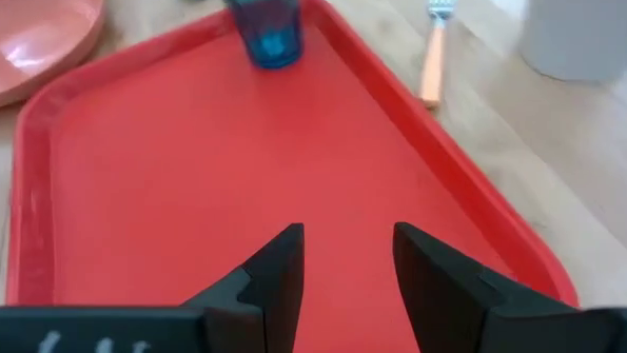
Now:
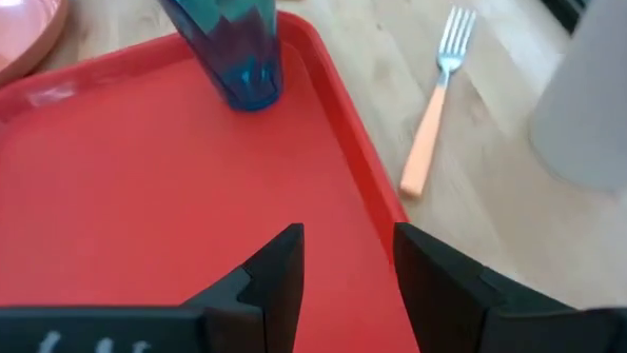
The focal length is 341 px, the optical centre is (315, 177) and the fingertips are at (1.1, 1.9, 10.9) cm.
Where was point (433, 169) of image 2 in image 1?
[445, 88]
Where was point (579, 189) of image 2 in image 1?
[573, 86]
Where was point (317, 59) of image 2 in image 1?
[333, 22]
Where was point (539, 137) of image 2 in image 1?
[530, 50]
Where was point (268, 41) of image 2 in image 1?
[291, 10]
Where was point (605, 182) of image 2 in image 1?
[595, 74]
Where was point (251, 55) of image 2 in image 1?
[277, 20]
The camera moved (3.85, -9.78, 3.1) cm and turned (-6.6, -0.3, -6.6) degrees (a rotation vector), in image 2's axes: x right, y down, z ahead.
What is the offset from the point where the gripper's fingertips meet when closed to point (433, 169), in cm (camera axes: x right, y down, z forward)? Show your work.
Match in image 1: (445, 88)
Lens distortion: small
Without the rotation = (445, 88) rotated by (6.6, 0.3, 6.6) degrees = (464, 61)
Disparity in y = 61 − 169 = -108 px
Pixels from centre = 61 − 177 = -116 px
Depth = (focal length × move down − pixels from centre × move ahead) ÷ disparity = (341 × (-9.78) − (-116) × 3.1) ÷ (-108) = (-3334.98 − (-359.6)) ÷ (-108) = -2975.38 ÷ (-108) = 27.5 cm
Right of the camera = (x − centre x) × depth ÷ focal length = (433 − 315) × 27.5 ÷ 341 = 9.5 cm
Down from the camera = (y − centre y) × depth ÷ focal length = (169 − 177) × 27.5 ÷ 341 = -0.6 cm
Offset = (right, down, depth) − fingertips = (9.5, -0.6, 27.5) − (1.1, 1.9, 10.9) = (8.4, -2.5, 16.6) cm
Between the fingers? no
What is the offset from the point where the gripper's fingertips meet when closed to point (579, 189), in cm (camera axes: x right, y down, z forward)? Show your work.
Match in image 1: (573, 86)
Lens distortion: small
Without the rotation = (573, 86) rotated by (6.6, 0.3, 6.6) degrees = (596, 74)
Disparity in y = 74 − 189 = -115 px
Pixels from centre = 74 − 177 = -103 px
Depth = (focal length × move down − pixels from centre × move ahead) ÷ disparity = (341 × (-9.78) − (-103) × 3.1) ÷ (-115) = (-3334.98 − (-319.3)) ÷ (-115) = -3015.68 ÷ (-115) = 26.2 cm
Right of the camera ≈ 20.5 cm
Down from the camera ≈ 0.9 cm
Offset = (right, down, depth) − fingertips = (20.5, 0.9, 26.2) − (1.1, 1.9, 10.9) = (19.4, -1.0, 15.3) cm
Between the fingers? no
